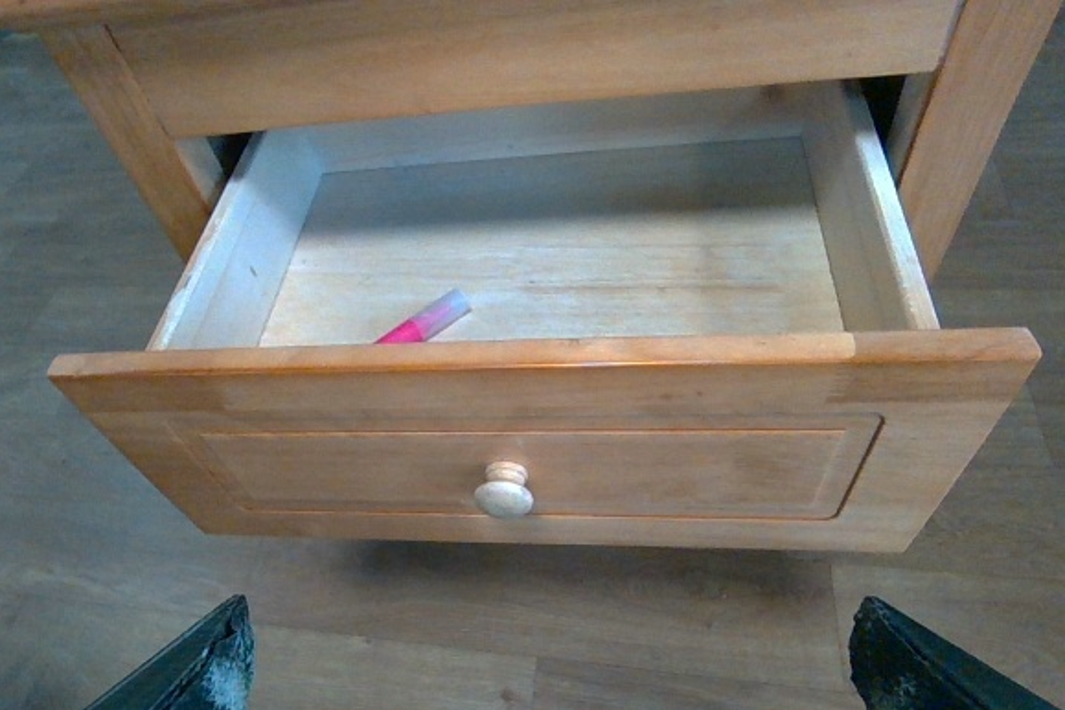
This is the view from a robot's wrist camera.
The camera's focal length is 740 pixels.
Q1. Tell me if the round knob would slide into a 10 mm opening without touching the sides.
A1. no

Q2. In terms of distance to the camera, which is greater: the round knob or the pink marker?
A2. the pink marker

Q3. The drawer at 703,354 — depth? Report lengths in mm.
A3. 247 mm

